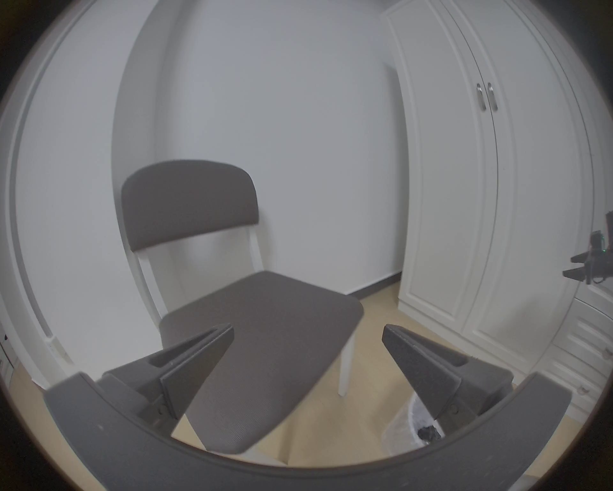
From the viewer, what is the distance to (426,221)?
654 mm

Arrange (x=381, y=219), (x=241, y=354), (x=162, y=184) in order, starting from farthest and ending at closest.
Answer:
(x=381, y=219), (x=162, y=184), (x=241, y=354)

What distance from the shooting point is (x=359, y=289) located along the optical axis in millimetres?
1001

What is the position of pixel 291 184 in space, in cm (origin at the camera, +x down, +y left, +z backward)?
(-26.1, 6.5, -67.4)

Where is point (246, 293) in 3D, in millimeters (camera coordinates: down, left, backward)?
(125, 160, -415)

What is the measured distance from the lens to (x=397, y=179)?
929 mm

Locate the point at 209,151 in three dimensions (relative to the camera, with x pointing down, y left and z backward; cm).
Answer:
(-34.9, 36.0, -50.4)

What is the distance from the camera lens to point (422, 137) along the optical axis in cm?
55.2

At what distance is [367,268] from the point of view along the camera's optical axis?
98.8 cm

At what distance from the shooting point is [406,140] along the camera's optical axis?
896 mm

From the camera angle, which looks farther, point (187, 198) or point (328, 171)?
point (328, 171)

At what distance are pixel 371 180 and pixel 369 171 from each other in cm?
4.7

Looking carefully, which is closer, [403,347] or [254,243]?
[403,347]

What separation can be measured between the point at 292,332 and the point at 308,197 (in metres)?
0.577

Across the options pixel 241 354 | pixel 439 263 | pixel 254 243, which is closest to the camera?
pixel 241 354

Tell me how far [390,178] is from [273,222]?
0.755 m

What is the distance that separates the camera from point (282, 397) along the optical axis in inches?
6.59

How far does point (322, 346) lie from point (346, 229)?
674 mm

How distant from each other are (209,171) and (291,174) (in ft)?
1.170

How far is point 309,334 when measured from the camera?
279 millimetres

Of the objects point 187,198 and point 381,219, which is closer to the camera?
point 187,198

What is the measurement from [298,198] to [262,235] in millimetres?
219

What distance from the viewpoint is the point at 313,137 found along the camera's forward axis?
0.656 m
